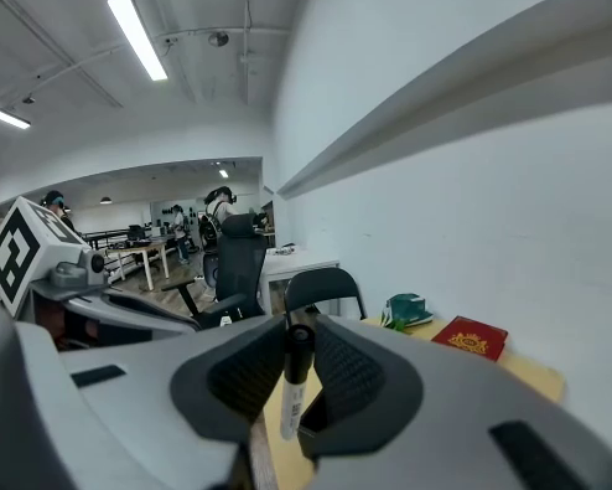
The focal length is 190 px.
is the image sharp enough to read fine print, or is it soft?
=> It's fairly soft and a bit blurry, so fine print isn't readable.
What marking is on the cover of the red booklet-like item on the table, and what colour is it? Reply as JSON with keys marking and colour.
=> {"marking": "crest-like emblem", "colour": "gold"}
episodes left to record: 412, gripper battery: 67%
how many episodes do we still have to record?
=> 412 episodes
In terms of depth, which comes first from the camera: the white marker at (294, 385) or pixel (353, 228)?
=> Of the white marker at (294, 385) and pixel (353, 228), the shallower in depth is the white marker at (294, 385).
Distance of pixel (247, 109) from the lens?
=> From the lens, pixel (247, 109) is about 2.85 metres away.
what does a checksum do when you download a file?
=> It lets you check that the file wasn't corrupted or changed by comparing a computed value with the expected one.
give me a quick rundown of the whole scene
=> Wide-angle view from a gripper in a white-walled indoor workspace with strip lights on the ceiling. A light wood table with a few items sits just past the jaws, with dark chairs and a white table behind it. Several people and more desks are visible in the background on the left.
